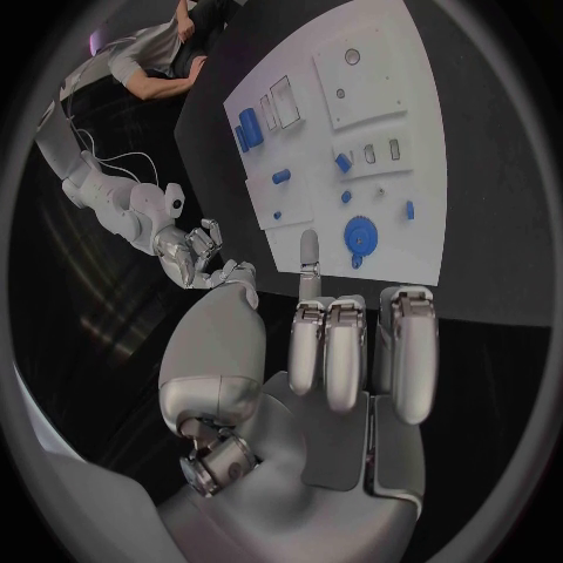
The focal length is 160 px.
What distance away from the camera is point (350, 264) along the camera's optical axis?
0.300 meters

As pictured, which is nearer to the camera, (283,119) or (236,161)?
(283,119)

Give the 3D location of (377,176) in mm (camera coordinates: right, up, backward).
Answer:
(138, 126, -195)

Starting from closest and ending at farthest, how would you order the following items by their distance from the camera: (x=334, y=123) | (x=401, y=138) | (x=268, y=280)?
(x=401, y=138) < (x=334, y=123) < (x=268, y=280)

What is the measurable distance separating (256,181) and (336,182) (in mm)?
169

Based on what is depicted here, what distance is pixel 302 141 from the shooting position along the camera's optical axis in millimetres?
233

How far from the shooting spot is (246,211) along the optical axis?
40.0 centimetres

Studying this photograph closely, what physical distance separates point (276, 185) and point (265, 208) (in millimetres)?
54

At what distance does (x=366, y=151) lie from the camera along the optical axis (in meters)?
0.182

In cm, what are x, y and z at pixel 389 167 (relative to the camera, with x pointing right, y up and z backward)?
(14.8, 12.9, -17.3)

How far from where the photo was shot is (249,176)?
0.331 m

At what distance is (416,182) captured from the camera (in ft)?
0.533

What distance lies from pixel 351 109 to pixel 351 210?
0.130m

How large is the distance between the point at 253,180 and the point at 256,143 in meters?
0.067

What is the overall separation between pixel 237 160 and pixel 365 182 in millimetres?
289

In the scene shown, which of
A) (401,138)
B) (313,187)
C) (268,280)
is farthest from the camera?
(268,280)

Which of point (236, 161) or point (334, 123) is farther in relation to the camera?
point (236, 161)

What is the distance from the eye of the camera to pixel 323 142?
0.216 m

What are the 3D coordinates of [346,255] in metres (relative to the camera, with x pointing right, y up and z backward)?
(0.120, 0.042, -0.293)

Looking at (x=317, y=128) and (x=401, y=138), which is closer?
(x=401, y=138)

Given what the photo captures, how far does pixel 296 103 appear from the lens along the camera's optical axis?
189 millimetres

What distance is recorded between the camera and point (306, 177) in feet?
0.860

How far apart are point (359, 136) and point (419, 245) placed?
0.163 m
